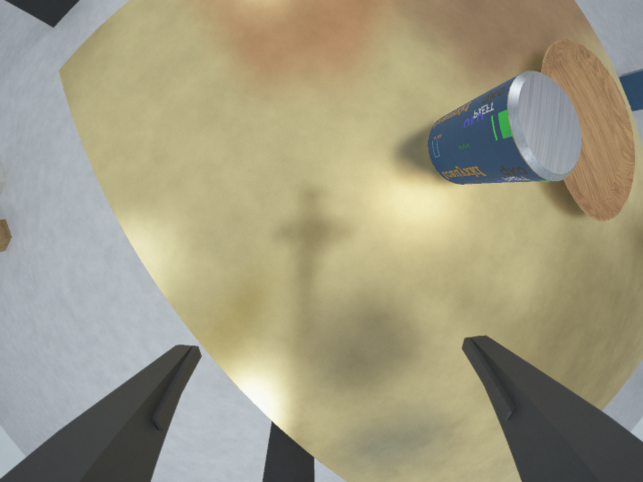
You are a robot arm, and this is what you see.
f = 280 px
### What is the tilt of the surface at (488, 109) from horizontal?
approximately 90°

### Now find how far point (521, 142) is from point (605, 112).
approximately 0.338 metres

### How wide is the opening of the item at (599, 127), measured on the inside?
approximately 0.232 metres

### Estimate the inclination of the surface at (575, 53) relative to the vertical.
approximately 56°

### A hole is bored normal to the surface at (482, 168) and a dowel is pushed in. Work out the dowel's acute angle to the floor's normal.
approximately 90°

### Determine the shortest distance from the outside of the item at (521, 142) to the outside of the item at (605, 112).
approximately 0.075 metres

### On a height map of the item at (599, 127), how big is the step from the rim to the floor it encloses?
approximately 0.018 metres

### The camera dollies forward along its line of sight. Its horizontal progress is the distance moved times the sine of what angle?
approximately 9°

